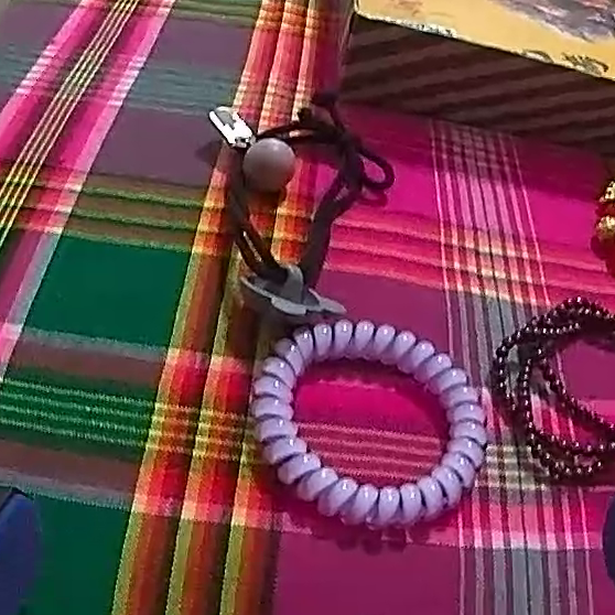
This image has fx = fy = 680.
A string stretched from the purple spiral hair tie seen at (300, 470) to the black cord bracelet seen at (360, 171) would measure 102 millimeters.
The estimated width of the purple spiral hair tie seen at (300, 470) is 54 millimeters.
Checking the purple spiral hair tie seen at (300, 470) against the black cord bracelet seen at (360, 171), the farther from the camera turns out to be the black cord bracelet.
